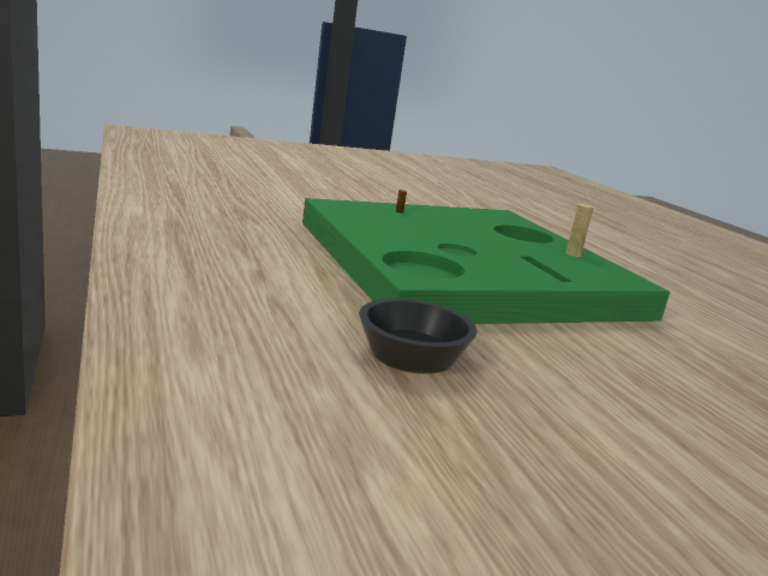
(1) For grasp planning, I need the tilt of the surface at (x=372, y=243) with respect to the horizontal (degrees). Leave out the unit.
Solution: 0
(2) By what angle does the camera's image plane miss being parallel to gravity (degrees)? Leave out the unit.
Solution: 19
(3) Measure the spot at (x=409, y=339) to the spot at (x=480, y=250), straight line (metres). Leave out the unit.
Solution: 0.13
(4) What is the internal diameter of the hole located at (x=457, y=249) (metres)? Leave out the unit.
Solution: 0.03
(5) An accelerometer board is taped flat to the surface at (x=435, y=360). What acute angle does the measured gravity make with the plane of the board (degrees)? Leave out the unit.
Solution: 26
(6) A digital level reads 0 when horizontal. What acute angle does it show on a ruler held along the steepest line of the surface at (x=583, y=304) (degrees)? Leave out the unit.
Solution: 90
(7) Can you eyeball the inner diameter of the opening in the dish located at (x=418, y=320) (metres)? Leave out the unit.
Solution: 0.05
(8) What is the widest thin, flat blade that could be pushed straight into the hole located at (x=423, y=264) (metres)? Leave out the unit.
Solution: 0.05
